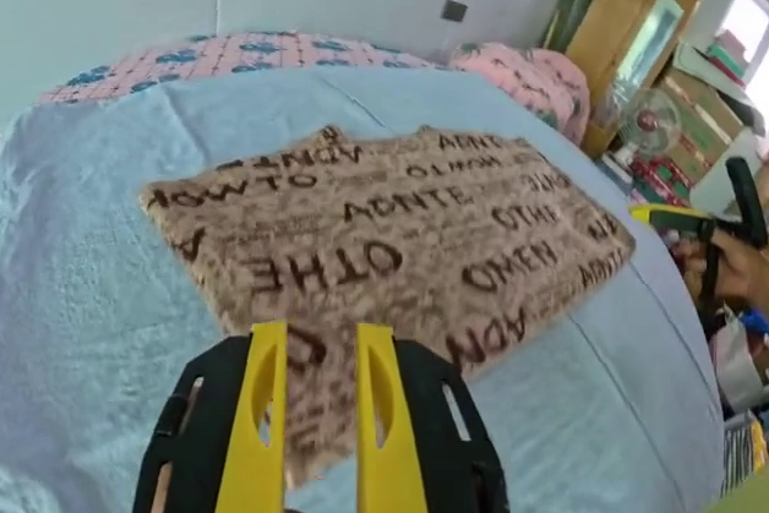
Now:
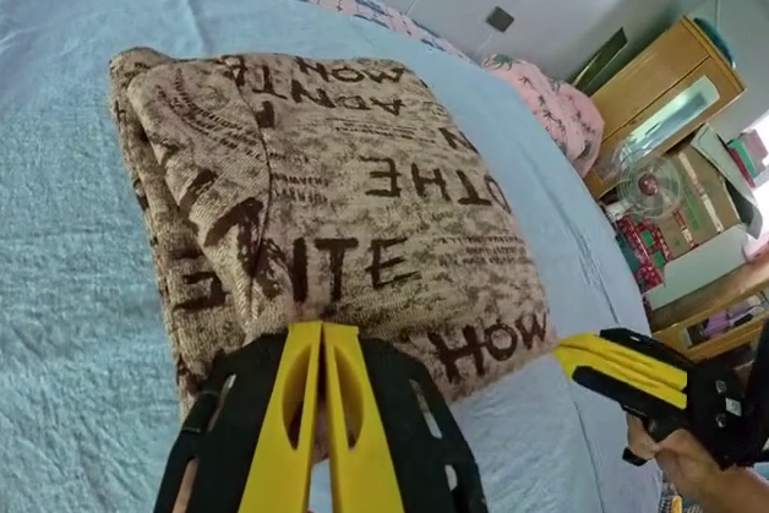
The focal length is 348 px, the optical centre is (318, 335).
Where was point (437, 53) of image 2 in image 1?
[403, 72]
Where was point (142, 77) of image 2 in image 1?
[161, 200]
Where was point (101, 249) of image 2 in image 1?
[167, 335]
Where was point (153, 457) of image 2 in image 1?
hidden
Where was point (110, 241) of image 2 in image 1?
[173, 328]
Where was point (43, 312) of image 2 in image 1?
[137, 390]
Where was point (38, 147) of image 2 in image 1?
[94, 267]
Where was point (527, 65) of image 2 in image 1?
[493, 46]
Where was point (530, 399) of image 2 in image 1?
[552, 370]
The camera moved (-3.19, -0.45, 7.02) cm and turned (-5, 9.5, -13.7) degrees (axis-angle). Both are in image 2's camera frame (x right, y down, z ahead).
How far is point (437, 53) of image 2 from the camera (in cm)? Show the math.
Match in image 1: (403, 72)
Lens distortion: too large to triangulate
Depth ≈ 69.1 cm
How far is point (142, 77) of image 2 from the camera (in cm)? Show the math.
Match in image 1: (161, 200)
Lens distortion: too large to triangulate
Depth ≈ 19.8 cm
